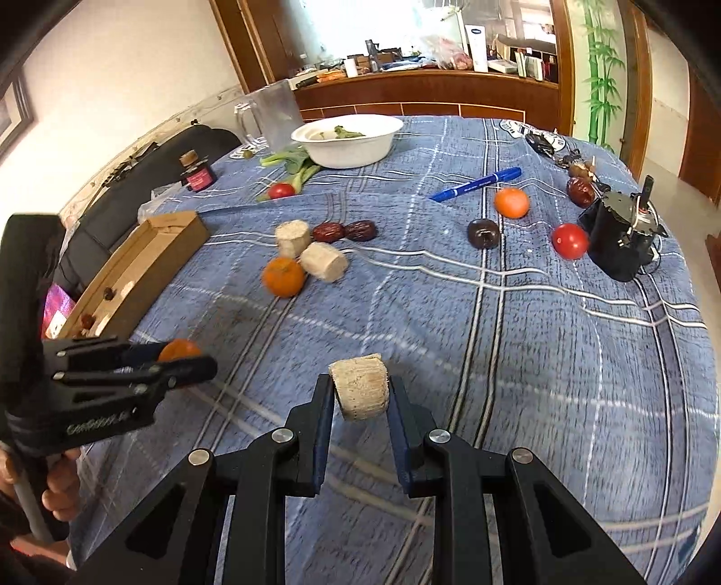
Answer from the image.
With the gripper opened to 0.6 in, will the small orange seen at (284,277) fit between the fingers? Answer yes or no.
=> No
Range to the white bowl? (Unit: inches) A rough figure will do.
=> Maybe 12 in.
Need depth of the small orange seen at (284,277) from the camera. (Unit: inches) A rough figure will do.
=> About 8 in from the camera.
